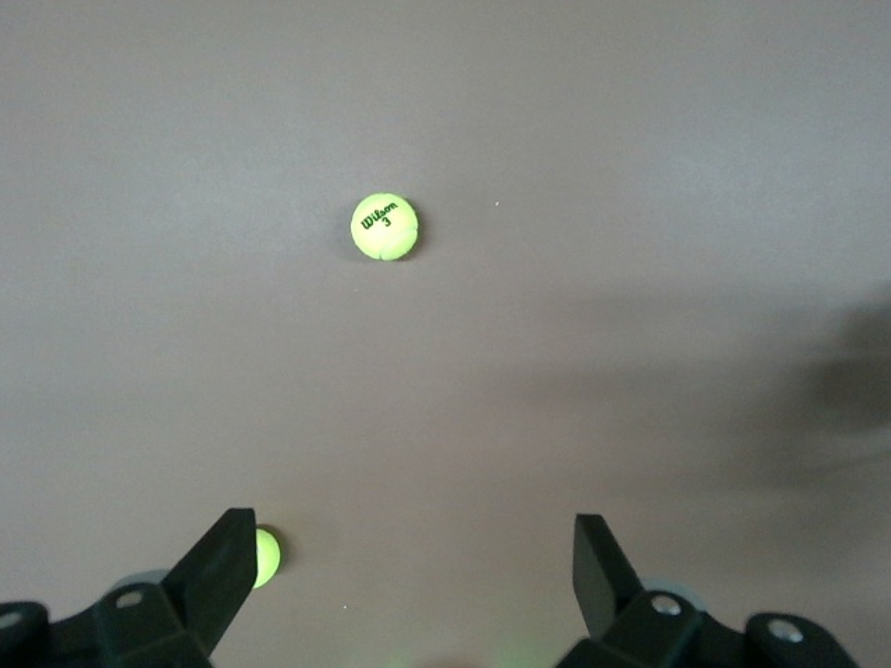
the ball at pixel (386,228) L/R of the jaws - Left.
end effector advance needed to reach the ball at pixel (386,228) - 15.2 inches.
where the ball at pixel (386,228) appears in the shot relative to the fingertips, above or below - Above.
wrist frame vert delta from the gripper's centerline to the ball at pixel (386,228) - Up: 5.5 inches.
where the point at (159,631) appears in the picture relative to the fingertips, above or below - Below.
